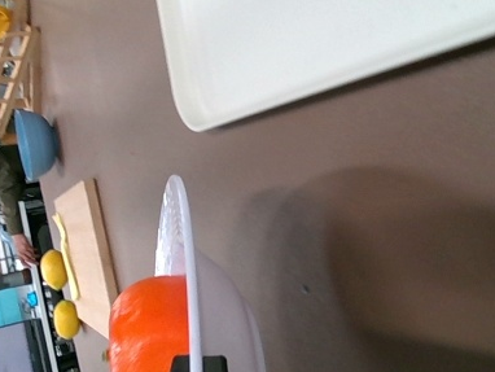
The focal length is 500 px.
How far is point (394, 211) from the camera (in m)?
0.21
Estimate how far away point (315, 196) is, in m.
0.26
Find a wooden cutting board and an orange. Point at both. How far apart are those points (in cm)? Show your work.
Wooden cutting board: pixel (79, 204), depth ≈ 76.2 cm
Orange: pixel (148, 314), depth ≈ 20.3 cm
Difference across the image ≈ 20.6 cm
Depth difference = 76.2 - 20.3 = 55.9 cm
Distance = sqrt(difference across the image^2 + depth difference^2) = sqrt(20.6^2 + 55.9^2) = 59.6 cm
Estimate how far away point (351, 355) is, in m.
0.26
